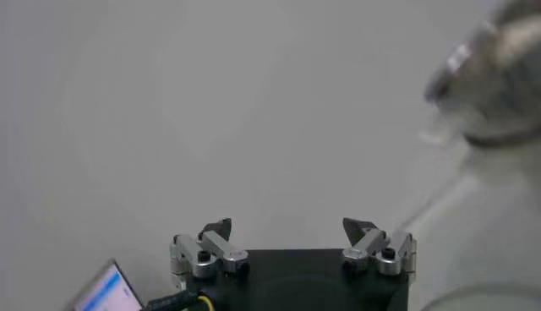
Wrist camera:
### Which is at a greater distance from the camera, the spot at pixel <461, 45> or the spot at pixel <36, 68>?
the spot at pixel <36, 68>

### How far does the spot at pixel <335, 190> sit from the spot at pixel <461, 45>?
40.2 cm

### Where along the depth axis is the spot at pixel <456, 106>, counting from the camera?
28.2 cm

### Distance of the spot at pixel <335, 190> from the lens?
65.1 cm

